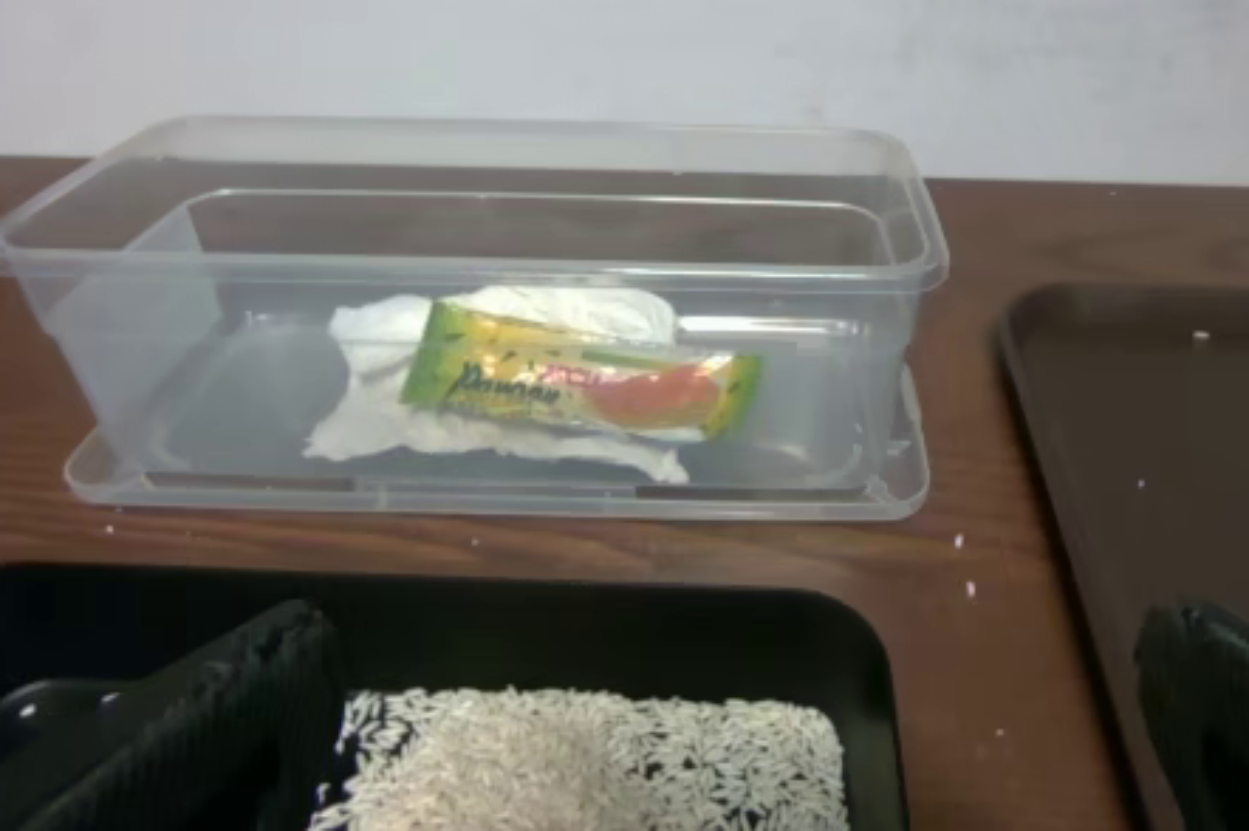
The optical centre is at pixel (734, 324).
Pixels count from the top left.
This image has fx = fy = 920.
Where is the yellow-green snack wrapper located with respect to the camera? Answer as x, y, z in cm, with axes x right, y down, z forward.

[-7.6, 1.5, 31.5]

